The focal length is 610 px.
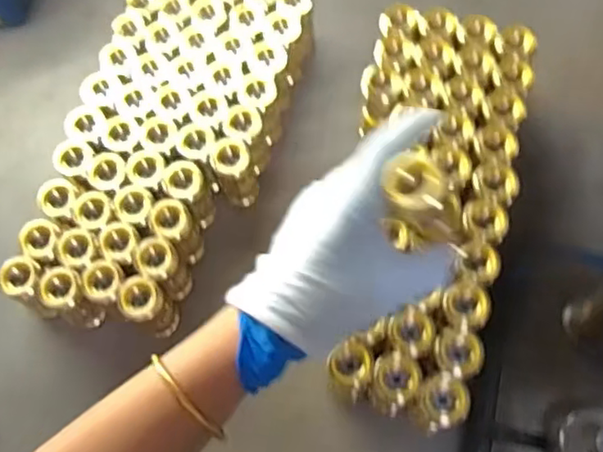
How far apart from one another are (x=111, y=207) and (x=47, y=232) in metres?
0.052

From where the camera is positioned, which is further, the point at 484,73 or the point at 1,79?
the point at 1,79

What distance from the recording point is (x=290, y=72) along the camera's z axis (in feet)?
1.921

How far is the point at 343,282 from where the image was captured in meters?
0.324

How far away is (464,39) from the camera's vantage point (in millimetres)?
500

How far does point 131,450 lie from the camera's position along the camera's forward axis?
318 mm

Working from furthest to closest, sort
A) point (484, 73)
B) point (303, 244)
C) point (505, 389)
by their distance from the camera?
point (484, 73) > point (505, 389) > point (303, 244)

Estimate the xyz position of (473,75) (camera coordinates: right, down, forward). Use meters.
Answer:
(0.137, -0.120, 0.490)

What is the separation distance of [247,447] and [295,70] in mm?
342

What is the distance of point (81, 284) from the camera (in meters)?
0.447

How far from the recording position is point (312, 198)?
346 mm

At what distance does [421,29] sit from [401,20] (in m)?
0.019

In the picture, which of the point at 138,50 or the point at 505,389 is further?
the point at 138,50

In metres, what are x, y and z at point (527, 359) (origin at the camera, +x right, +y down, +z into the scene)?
(0.157, 0.093, 0.428)

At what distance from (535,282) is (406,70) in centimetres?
19.2

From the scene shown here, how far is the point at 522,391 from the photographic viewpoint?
1.379 ft

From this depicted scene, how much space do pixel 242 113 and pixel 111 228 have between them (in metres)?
0.138

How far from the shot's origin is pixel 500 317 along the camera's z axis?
17.31 inches

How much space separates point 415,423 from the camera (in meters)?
0.454

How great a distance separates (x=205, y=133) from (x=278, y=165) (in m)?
0.082

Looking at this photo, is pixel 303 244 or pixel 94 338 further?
pixel 94 338

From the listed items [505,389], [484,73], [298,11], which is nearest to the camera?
[505,389]

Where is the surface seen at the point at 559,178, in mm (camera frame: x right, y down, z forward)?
(219, -41, 521)
